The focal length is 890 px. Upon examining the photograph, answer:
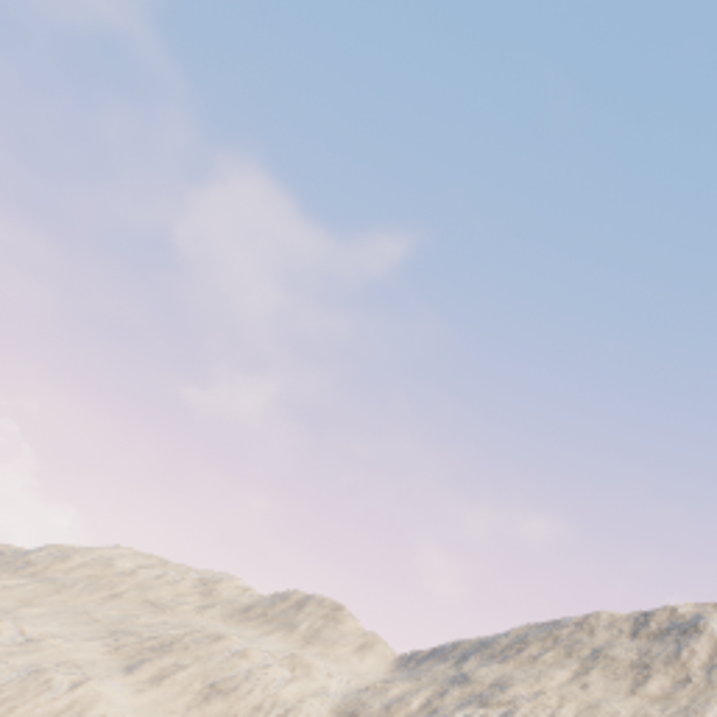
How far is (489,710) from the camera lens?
7193 cm

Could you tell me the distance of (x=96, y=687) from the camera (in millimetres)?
76355

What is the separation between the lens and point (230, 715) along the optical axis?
77859mm

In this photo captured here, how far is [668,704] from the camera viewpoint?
68.9 m
